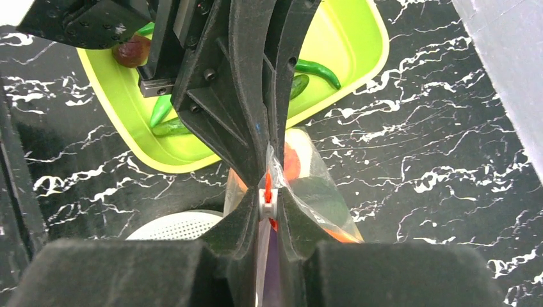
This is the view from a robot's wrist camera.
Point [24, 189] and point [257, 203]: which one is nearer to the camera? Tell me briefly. Between point [24, 189] and point [257, 203], the one more in the foreground is point [257, 203].
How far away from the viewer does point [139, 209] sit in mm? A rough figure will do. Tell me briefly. In this image, the depth of point [139, 209] is roughly 375 millimetres.
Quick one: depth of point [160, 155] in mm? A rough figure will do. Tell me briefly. The depth of point [160, 155] is 341 millimetres.
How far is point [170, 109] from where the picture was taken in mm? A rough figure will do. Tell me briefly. Looking through the camera, point [170, 109] is about 385 millimetres away.
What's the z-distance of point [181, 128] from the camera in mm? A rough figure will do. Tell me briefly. In camera coordinates, point [181, 128] has a depth of 369 millimetres.
